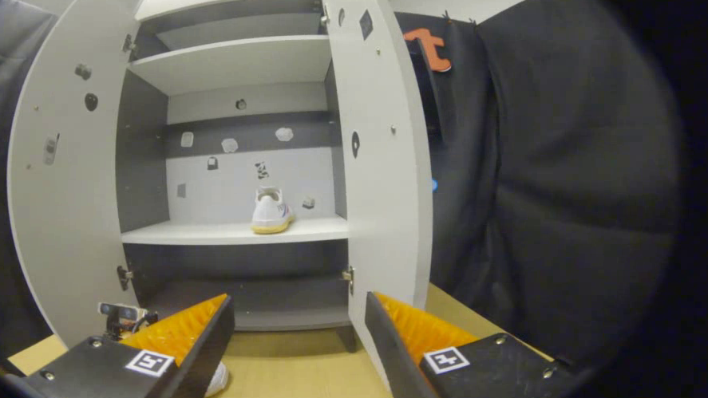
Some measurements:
The distance between the camera and the spot at (152, 152) comes out to 0.510 m.
Between the spot at (316, 29) and the spot at (380, 250), the one lying at greater depth is the spot at (316, 29).
The distance from the camera to the spot at (183, 141) is 0.611 m.
From where the picture was taken, the spot at (290, 23) is about 0.546 m away.
From the camera's viewpoint, the farther of the spot at (330, 73) and the spot at (266, 124) is the spot at (266, 124).
